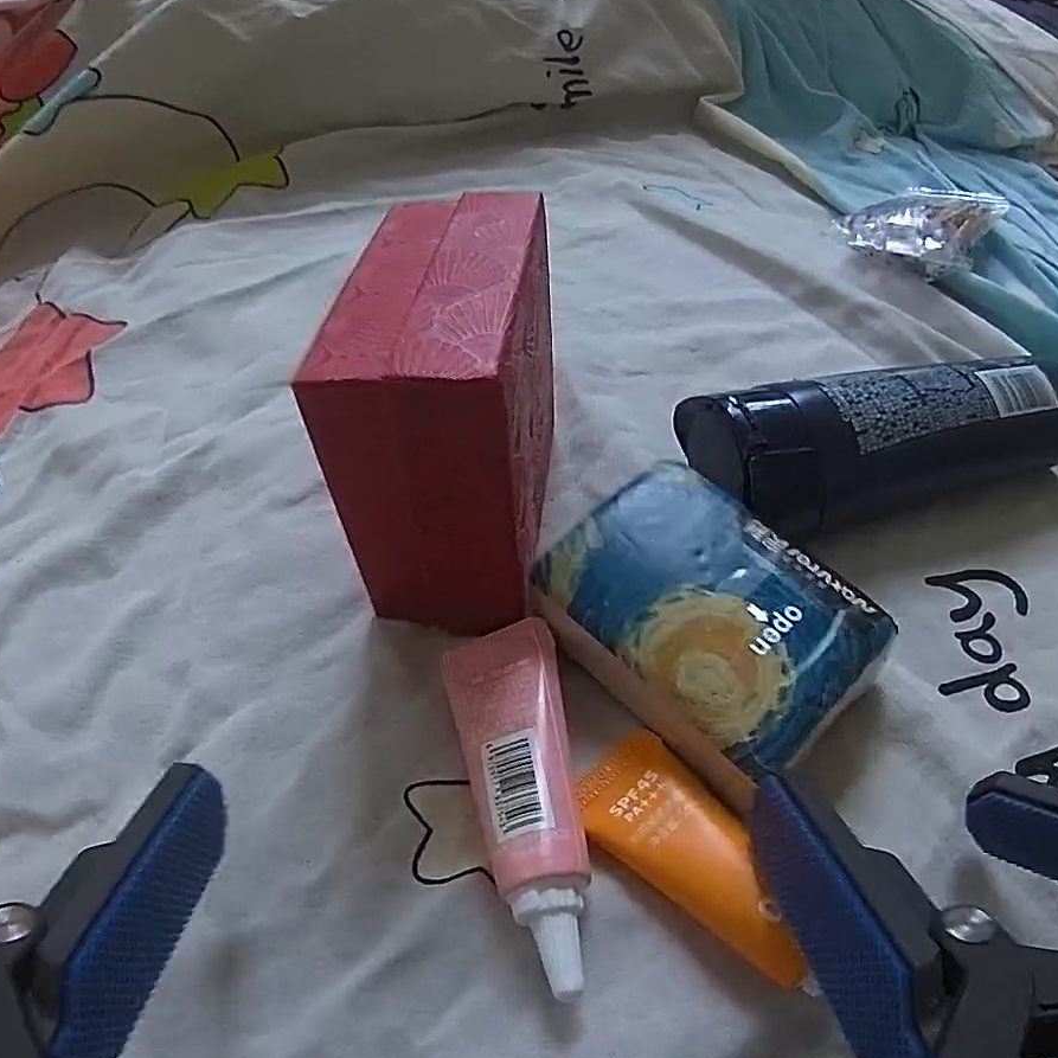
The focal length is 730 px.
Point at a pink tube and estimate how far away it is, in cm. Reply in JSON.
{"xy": [504, 681], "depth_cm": 14.1}
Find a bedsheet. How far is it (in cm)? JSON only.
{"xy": [24, 547], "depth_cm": 17.5}
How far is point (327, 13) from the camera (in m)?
0.263
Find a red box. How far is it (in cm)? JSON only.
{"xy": [425, 382], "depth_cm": 10.6}
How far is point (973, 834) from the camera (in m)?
0.109
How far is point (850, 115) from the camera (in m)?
0.331
